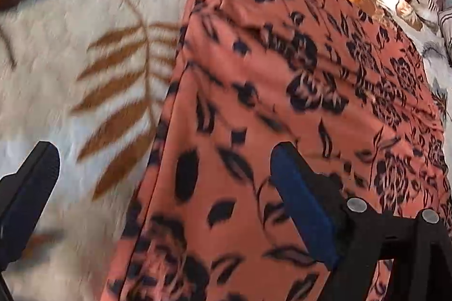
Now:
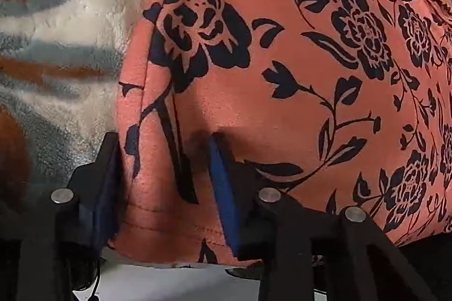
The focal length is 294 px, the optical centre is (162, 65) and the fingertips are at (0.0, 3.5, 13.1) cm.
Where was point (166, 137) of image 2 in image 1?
out of view
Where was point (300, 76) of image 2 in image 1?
[253, 295]
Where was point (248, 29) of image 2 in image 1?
[207, 272]
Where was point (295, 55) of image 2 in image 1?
[252, 279]
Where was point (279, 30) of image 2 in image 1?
[238, 262]
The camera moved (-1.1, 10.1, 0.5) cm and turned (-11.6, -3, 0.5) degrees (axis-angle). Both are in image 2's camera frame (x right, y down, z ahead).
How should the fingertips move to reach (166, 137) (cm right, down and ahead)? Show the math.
In image 1: out of view, so can't triangulate
Depth ≈ 10.4 cm
Right of the camera = (x - centre x) · depth / focal length = (166 - 162) · 10.4 / 294 = 0.1 cm
Down from the camera = (y - centre y) · depth / focal length = (137 - 65) · 10.4 / 294 = 2.5 cm
Offset = (right, down, depth) - fingertips = (0.1, 2.5, 10.4) - (0.0, 3.5, 13.1) = (0.1, -1.0, -2.7) cm
If I closed now, would that point be between the fingertips? maybe
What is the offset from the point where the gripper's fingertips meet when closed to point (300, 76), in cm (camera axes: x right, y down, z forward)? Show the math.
In image 1: (253, 295)
Lens distortion: too large to triangulate
Depth ≈ 14.2 cm
Right of the camera ≈ 7.2 cm
Down from the camera ≈ 0.6 cm
Offset = (right, down, depth) - fingertips = (7.2, 0.6, 14.2) - (0.0, 3.5, 13.1) = (7.2, -2.9, 1.1) cm
If I closed now, would that point be between the fingertips? no
